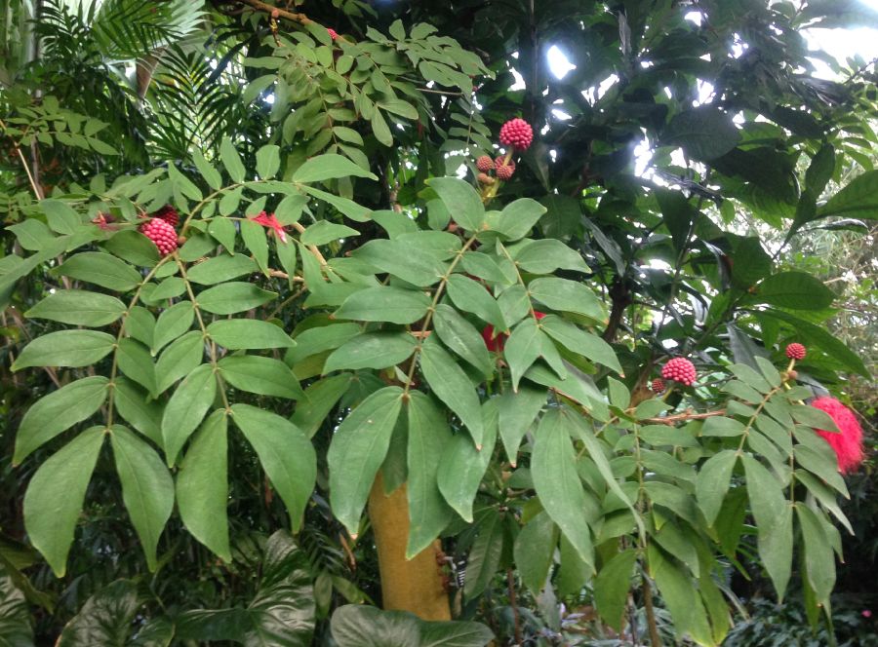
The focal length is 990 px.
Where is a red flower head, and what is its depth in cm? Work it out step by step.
Location: (847, 434)
Opposite edges: (828, 398), (855, 469)
Span in the image = √((855 - 828)² + (469 - 398)²) = 76 px
Physical span ≈ 5.2 cm
Distance from the camera = focal length · physical span / span in the image = 990 · 5.2 / 76 = 67.7 cm
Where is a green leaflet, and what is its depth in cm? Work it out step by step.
Location: (360, 453)
Opposite edges: (339, 519), (385, 387)
Span in the image = √((385 - 339)² + (519 - 387)²) = 140 px
Physical span ≈ 6.4 cm
Distance from the camera = focal length · physical span / span in the image = 990 · 6.4 / 140 = 45.3 cm
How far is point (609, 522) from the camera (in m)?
0.552
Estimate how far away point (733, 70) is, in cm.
81.2
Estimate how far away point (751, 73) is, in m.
0.801
